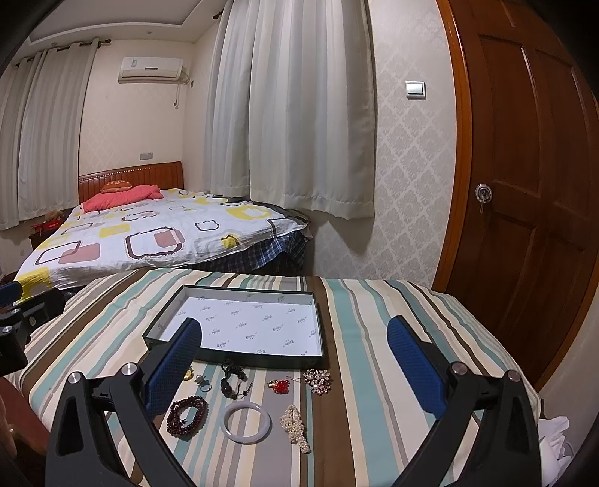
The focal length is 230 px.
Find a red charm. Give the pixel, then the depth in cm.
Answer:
[279, 386], 31.5 cm

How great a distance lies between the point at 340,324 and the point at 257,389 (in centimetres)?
23.4

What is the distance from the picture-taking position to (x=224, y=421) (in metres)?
0.25

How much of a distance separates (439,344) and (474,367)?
105 millimetres

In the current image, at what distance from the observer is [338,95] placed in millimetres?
795

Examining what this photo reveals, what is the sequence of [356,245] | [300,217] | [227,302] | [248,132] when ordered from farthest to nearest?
1. [248,132]
2. [300,217]
3. [356,245]
4. [227,302]

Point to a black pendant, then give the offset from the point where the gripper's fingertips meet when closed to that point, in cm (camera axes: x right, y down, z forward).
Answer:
(229,381), offset (-10.3, 16.6, 19.4)

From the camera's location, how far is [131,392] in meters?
0.05

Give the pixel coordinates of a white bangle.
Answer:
[246, 422]

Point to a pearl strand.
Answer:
(296, 427)

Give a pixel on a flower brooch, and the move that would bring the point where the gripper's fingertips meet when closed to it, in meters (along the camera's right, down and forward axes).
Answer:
(317,380), offset (0.039, 0.157, 0.196)

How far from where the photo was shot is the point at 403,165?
818mm

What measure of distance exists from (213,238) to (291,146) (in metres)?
0.59

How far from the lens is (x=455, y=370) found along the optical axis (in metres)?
0.06

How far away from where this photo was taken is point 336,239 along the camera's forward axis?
1166 millimetres

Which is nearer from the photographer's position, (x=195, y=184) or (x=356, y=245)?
(x=356, y=245)

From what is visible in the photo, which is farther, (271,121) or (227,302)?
(271,121)

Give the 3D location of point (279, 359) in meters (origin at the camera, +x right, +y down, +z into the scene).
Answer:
(-0.021, 0.166, 0.346)

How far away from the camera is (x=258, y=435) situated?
0.23m

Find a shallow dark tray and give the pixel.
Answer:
(239, 358)

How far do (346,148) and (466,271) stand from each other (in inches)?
27.75

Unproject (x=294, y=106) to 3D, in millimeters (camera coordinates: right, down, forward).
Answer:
(13, -767, 992)

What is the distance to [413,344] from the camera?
0.08m
